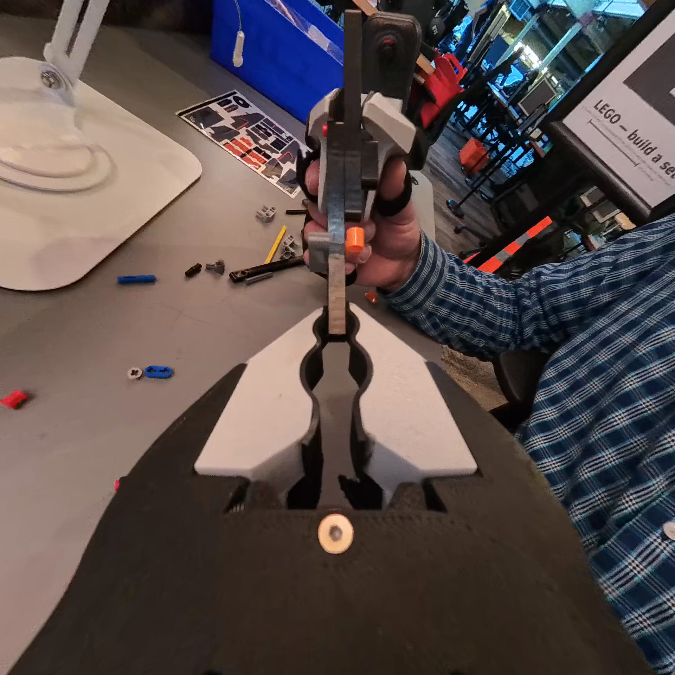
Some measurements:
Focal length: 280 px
**Question:** In terms of distance to the camera, which is greater: point (663, 438) or point (261, 12)?
**Answer:** My answer is point (261, 12).

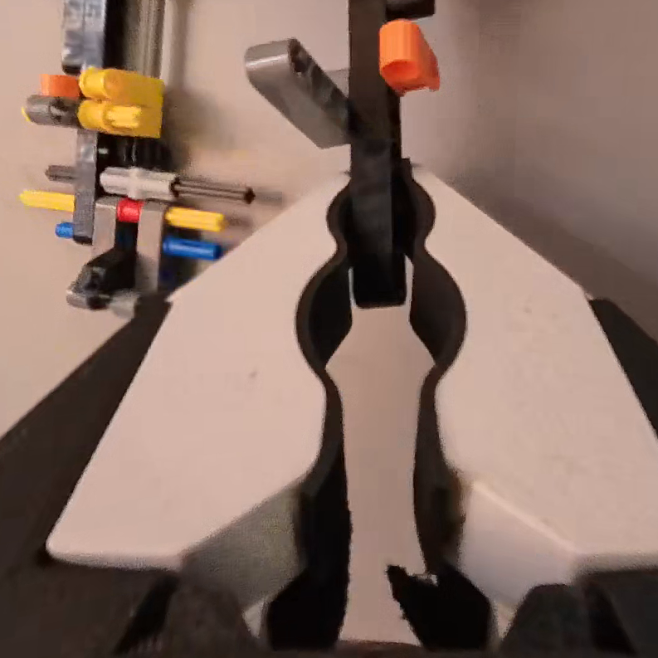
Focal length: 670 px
**Question:** In terms of distance to the camera, which is greater: point (166, 389) or point (82, 283)?
**Answer:** My answer is point (82, 283).

